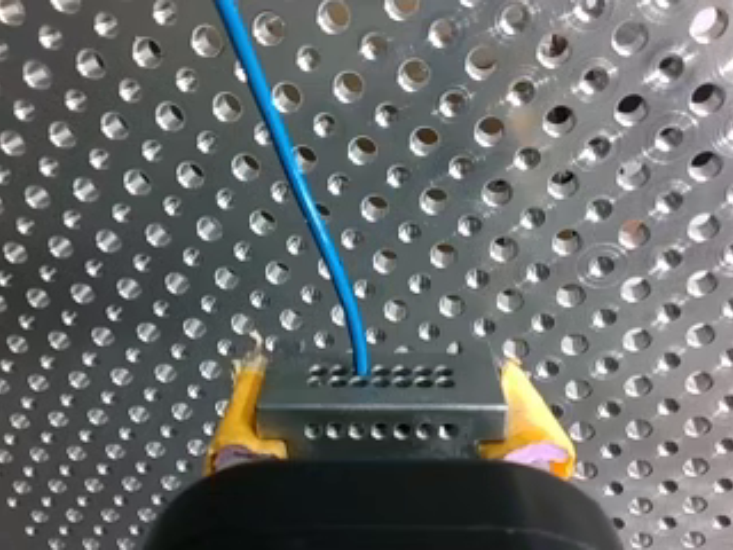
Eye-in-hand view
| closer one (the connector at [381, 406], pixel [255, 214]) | connector at [381, 406] |
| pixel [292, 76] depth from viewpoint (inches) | 8.4 |
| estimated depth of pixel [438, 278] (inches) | 9.4 |
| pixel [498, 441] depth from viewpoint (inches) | 4.5 |
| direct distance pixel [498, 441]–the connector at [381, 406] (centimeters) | 2.0 |
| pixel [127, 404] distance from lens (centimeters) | 29.3 |
